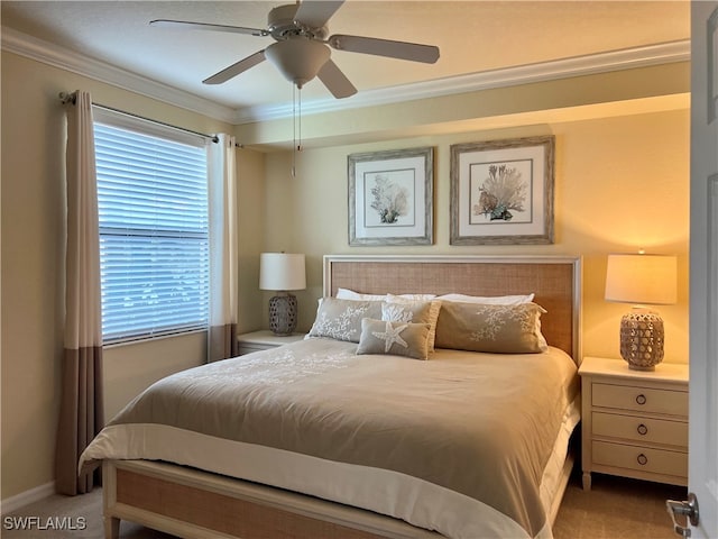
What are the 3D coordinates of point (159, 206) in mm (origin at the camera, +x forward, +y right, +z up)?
(3729, -1465, 466)

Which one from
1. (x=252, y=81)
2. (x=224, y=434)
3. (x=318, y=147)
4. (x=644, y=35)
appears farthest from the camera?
(x=318, y=147)

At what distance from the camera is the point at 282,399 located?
224 centimetres

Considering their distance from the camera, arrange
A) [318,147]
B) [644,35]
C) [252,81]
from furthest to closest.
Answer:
1. [318,147]
2. [252,81]
3. [644,35]

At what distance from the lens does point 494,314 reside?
10.9ft

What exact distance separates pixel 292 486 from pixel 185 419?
642 mm

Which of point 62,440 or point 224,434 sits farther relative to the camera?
point 62,440

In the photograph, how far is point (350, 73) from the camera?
341 cm

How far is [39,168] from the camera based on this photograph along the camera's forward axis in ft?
9.72

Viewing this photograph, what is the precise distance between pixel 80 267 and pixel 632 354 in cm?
338

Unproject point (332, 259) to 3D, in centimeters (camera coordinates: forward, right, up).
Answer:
(441, -23, 8)

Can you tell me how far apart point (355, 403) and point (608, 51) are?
2.54 metres

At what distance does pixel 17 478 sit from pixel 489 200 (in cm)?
352

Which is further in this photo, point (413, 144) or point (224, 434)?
point (413, 144)

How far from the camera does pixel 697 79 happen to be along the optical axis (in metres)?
1.06

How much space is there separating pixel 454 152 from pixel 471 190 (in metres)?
0.33

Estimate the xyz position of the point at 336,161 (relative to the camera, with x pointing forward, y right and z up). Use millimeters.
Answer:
(4453, -202, 951)

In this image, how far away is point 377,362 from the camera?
9.68 ft

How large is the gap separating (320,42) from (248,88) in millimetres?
1871

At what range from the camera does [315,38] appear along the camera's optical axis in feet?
6.68

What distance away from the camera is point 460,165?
3.93m

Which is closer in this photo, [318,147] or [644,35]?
[644,35]

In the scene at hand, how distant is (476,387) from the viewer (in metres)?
2.36
